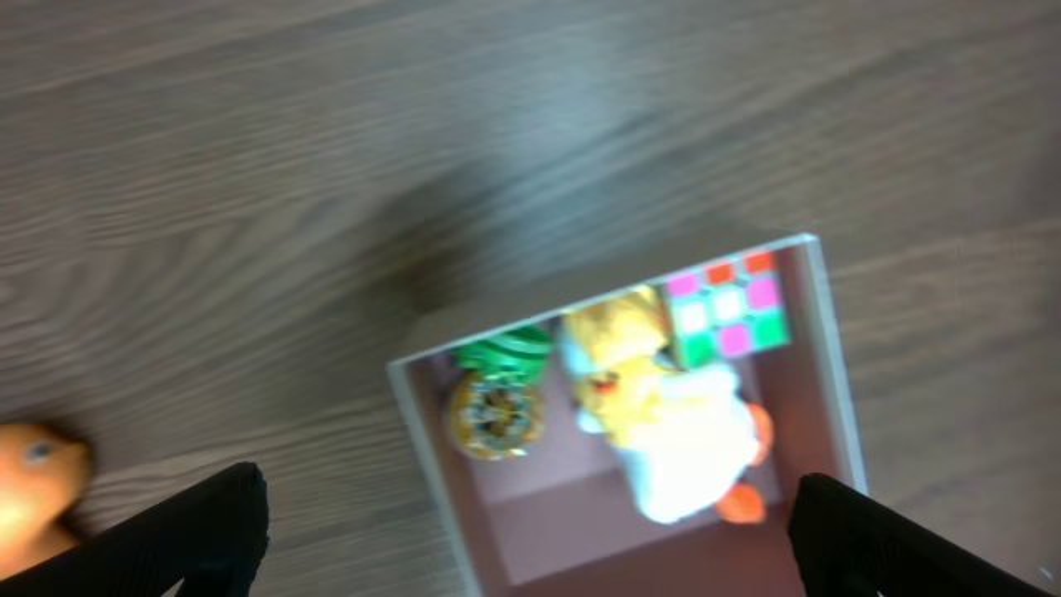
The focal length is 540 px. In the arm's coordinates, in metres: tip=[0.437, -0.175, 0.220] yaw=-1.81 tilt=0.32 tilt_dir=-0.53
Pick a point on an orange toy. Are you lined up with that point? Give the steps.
Orange toy: pixel (42, 458)
Going straight down, the gripper lands at: (499, 328)
Error right in the image ≈ -0.234 m
Error up in the image ≈ -0.077 m
Image right, in the arm's axes = (cos(yaw), sin(yaw)) = (cos(-1.81), sin(-1.81)) = (-0.237, -0.972)
Image up, in the arm's axes = (-sin(yaw), cos(yaw)) = (0.972, -0.237)
Move = error right × image right + error up × image up = -0.234 × (-0.237, -0.972) + (-0.077) × (0.972, -0.237) = (-0.019, 0.246) m
Target = tip + move = (0.437, -0.175) + (-0.019, 0.246) = (0.418, 0.071) m
Distance to move = √((-0.019)² + 0.246²) = 0.247 m
Lined up (within 0.02 m)? 0.247 ≥ 0.02, so no
